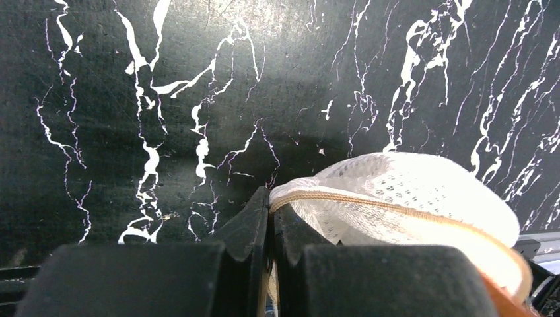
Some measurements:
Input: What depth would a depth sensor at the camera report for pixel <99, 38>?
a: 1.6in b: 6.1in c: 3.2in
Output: b
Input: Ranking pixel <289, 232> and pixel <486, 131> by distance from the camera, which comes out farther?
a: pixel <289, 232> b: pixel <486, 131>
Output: b
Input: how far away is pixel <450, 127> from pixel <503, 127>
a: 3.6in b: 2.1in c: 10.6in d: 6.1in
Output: a
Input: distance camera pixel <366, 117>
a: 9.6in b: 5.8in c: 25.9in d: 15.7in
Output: a
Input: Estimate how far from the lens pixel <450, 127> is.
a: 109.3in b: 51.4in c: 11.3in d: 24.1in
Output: c
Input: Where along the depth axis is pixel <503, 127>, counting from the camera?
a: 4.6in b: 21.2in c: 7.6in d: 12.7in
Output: d
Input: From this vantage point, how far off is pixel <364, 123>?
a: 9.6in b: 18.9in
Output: a
